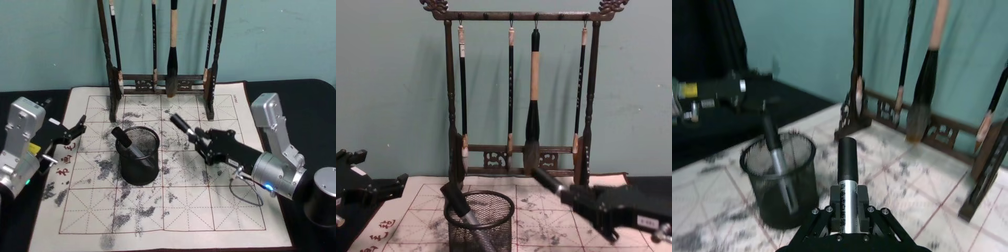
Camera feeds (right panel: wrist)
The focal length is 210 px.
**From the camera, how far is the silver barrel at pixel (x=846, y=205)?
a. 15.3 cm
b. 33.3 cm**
a. 15.3 cm

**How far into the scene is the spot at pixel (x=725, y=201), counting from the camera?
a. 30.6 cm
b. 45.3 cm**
a. 30.6 cm

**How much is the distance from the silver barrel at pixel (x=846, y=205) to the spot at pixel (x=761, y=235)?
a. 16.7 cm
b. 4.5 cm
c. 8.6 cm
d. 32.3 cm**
a. 16.7 cm

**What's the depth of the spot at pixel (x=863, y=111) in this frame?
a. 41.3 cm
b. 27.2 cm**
a. 41.3 cm

